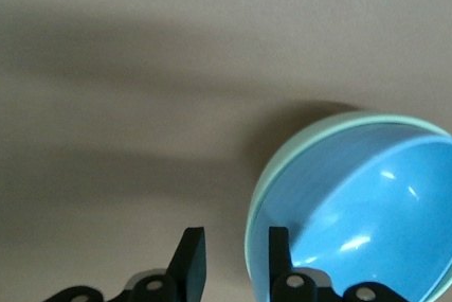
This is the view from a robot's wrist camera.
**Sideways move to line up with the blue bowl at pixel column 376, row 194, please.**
7.7 cm right

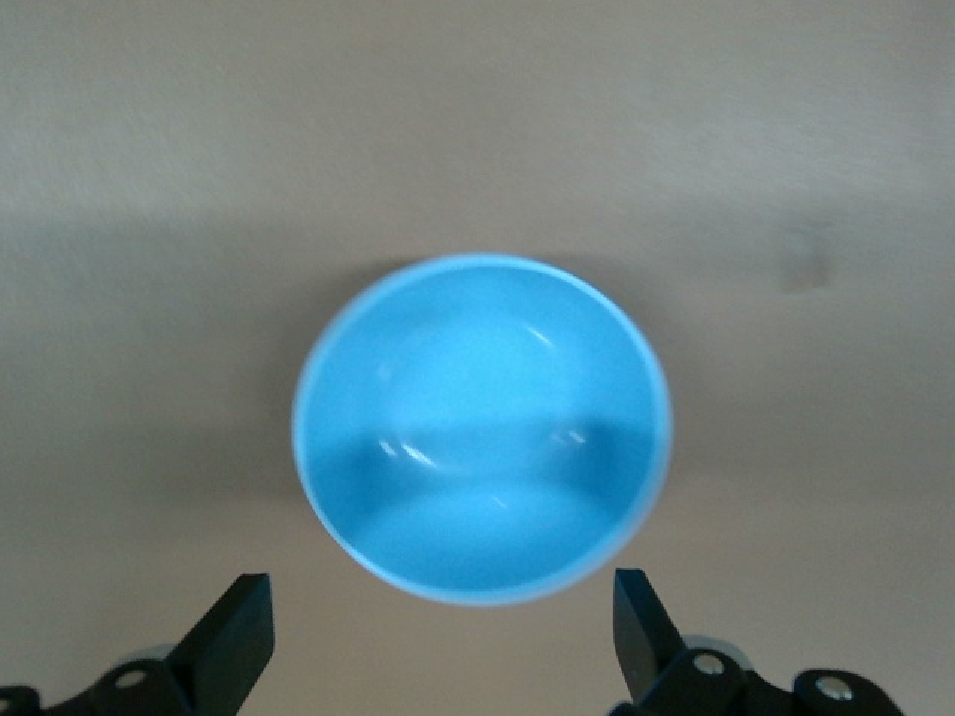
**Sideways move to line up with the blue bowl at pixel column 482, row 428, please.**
1.0 cm right

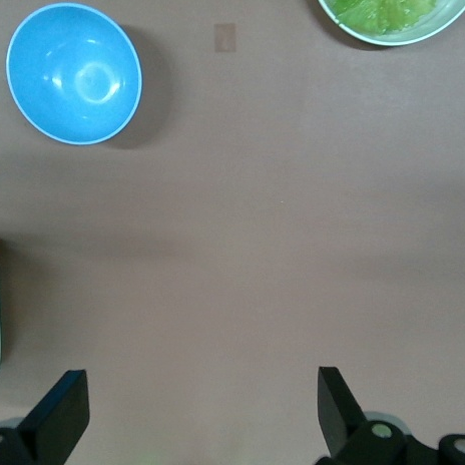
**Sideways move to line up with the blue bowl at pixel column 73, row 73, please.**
16.7 cm left

